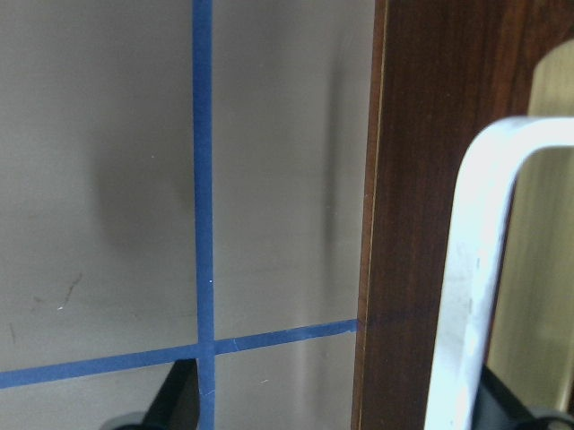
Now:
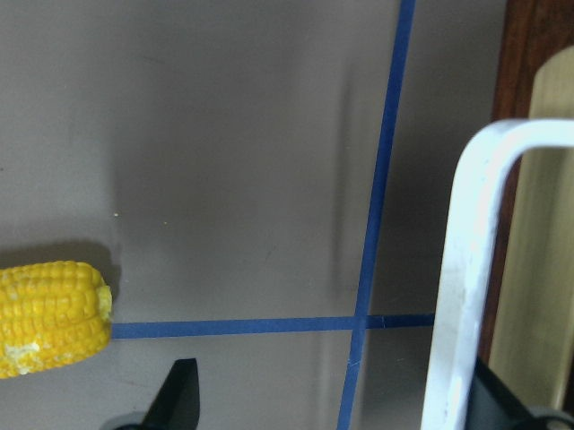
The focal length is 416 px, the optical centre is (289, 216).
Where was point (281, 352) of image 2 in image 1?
[111, 394]
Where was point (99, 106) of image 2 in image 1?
out of view
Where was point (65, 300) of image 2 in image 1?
out of view
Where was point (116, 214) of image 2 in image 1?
out of view
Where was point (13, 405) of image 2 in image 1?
out of view
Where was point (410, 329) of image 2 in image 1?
[270, 348]
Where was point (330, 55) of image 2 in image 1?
[107, 47]
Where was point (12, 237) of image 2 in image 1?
out of view
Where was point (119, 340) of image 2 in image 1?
out of view
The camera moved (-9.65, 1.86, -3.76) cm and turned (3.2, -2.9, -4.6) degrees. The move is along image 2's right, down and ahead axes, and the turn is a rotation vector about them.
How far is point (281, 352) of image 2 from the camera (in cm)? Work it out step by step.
In image 1: (111, 394)
Lens distortion: small
Corrected for the turn = (111, 394) rotated by (-3.2, 2.9, 4.6) degrees = (117, 404)
Shift in x = 117 - 281 = -164 px
Pixels from centre = 117 - 289 = -172 px
Depth = (focal length × move right - pixels from centre × move ahead) / shift = (416 × (-9.65) - (-172) × (-3.76)) / (-164) = (-4014.4 - 646.72) / (-164) = -4661.12 / (-164) = 28.4 cm
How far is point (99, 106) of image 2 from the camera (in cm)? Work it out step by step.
In image 1: out of view, so can't triangulate
Depth by eye ≈ 22.0 cm
